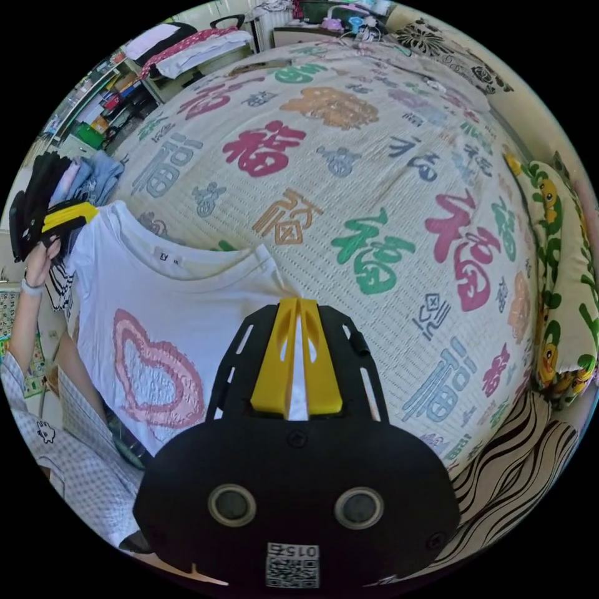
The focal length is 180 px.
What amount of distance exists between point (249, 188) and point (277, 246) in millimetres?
92

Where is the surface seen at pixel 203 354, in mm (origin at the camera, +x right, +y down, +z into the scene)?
(-119, 65, 196)

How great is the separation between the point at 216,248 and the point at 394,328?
0.780 feet

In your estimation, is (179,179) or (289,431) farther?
(179,179)

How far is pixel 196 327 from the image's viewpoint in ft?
0.64

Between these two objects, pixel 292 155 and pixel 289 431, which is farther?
pixel 292 155

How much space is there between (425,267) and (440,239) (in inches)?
2.10

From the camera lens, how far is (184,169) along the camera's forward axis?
0.19 meters

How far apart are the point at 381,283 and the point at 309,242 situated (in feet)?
0.31

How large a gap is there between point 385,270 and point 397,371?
0.13m

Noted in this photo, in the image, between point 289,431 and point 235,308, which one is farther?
point 235,308

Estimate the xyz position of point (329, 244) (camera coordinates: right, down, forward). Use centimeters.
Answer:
(3.6, -6.5, 18.8)

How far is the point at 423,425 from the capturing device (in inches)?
7.81

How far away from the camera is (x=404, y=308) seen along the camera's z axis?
18.9cm

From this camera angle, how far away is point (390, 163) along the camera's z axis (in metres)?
0.18

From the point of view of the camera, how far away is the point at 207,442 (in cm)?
4.0

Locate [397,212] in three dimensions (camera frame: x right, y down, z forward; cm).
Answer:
(12.6, -11.4, 18.4)

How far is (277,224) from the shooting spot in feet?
0.63

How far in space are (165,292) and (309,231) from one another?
204mm

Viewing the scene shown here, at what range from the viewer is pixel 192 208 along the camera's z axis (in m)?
0.20

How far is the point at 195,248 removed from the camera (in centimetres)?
19.6
